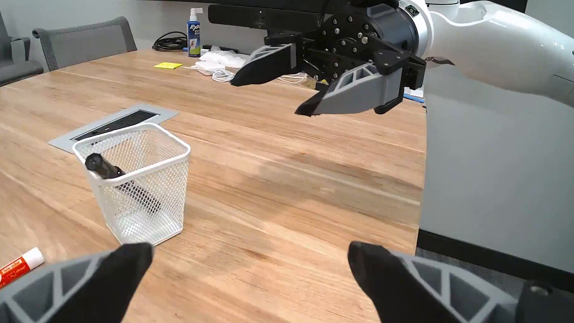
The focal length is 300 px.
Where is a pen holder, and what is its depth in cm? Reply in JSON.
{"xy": [143, 202], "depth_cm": 28.3}
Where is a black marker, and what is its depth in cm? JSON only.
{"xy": [96, 163], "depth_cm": 22.6}
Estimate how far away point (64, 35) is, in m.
1.021
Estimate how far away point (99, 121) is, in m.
0.611
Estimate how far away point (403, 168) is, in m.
0.522
